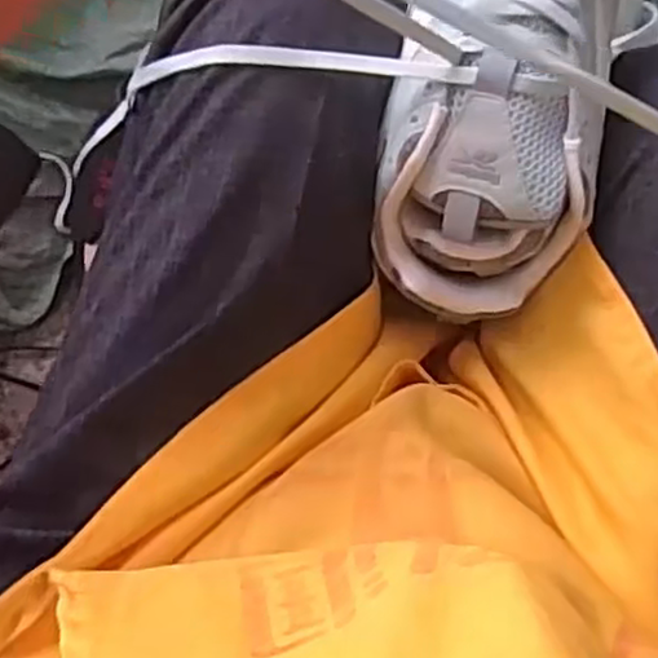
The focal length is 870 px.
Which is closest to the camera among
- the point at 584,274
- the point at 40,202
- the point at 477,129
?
the point at 477,129

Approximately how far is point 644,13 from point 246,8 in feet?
1.509

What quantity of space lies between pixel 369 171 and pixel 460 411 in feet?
0.404

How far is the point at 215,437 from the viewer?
1.262 feet

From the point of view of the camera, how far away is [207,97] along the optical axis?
15.38 inches

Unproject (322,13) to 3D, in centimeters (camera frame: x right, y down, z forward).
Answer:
(-0.3, -14.5, 38.6)

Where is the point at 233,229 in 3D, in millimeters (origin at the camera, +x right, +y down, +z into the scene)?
(-40, -45, 383)

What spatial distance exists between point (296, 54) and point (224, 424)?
164 mm

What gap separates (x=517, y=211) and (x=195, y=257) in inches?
5.58

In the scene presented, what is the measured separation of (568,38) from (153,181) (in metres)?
0.199

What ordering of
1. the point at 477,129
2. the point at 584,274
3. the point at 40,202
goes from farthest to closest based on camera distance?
the point at 40,202 > the point at 584,274 > the point at 477,129

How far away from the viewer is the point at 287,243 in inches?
15.23

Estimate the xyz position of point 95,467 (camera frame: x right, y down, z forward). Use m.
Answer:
(-0.095, 0.055, 0.387)

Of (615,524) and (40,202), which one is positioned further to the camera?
(40,202)

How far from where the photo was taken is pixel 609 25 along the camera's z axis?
0.407 m

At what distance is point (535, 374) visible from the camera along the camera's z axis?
41.8 centimetres

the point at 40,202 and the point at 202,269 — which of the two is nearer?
the point at 202,269

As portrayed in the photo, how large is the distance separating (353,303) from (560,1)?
0.564 ft

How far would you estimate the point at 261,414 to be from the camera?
390mm

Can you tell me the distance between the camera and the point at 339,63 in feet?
1.248

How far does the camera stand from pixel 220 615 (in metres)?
0.289

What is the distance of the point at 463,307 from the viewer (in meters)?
0.428
